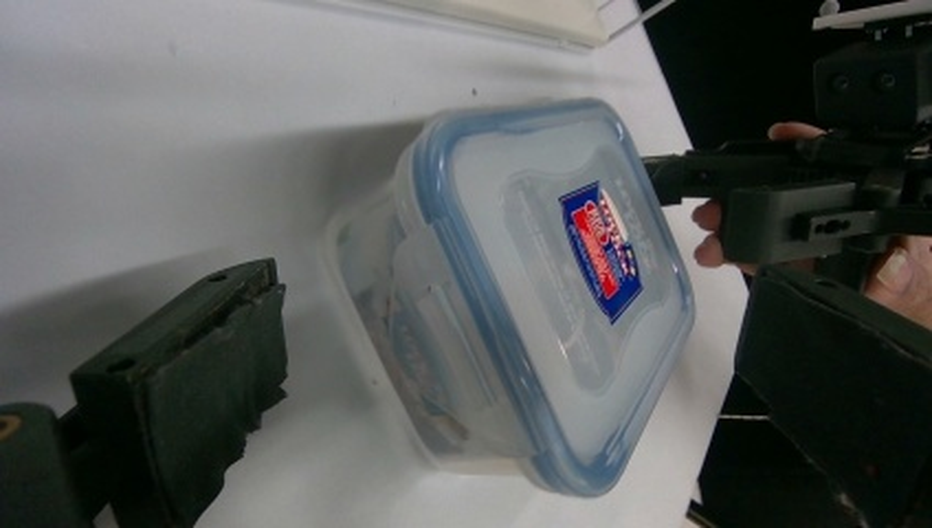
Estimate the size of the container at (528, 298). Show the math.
True span ~ 9.3 cm
Edges: (439, 116), (614, 486)
Span in the image = sqrt((614 - 439)**2 + (486 - 116)**2) = 409 px
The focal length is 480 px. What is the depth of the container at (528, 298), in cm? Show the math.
Depth = focal length * true span / span in the image = 480 * 9.3 / 409 = 10.9 cm
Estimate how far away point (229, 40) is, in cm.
12.4
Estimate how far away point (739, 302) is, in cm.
44.0
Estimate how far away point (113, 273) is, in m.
0.091
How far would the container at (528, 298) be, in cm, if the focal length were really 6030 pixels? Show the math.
Depth = focal length * true span / span in the image = 6030 * 9.3 / 409 = 137.1 cm
